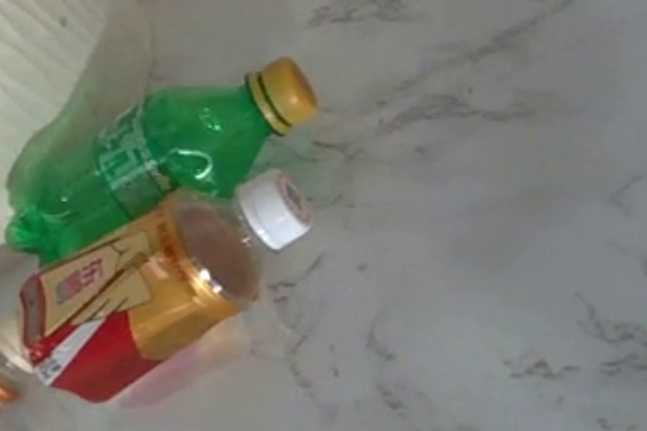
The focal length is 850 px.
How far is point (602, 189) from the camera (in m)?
0.30
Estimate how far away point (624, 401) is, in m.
0.26
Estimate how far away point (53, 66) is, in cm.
44.3
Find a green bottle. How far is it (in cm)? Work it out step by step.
Pixel: (193, 137)
Opposite edges: (15, 210), (315, 98)
Apparent span = √((315 − 15)² + (210 − 98)²) = 320 px
True span ≈ 15.6 cm
Depth = focal length × true span / apparent span = 850 × 15.6 / 320 = 41.4 cm
